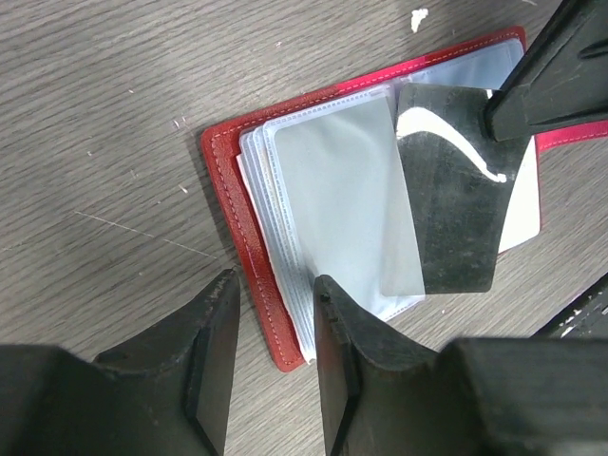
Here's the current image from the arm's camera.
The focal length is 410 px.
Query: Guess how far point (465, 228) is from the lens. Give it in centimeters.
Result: about 17.6 cm
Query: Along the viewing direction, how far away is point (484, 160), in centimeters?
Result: about 16.9 cm
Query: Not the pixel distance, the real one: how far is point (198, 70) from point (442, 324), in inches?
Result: about 6.5 in
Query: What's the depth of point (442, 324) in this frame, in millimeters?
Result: about 213 mm
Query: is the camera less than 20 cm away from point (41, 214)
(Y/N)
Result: Y
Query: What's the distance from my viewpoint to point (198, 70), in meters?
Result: about 0.135 m
